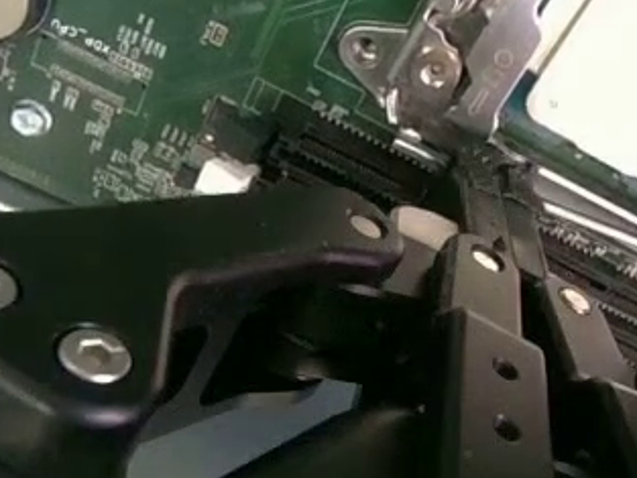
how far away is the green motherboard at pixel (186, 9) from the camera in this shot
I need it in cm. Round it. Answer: about 15 centimeters
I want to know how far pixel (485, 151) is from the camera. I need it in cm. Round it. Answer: about 15 centimeters
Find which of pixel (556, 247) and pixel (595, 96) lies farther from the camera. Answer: pixel (556, 247)
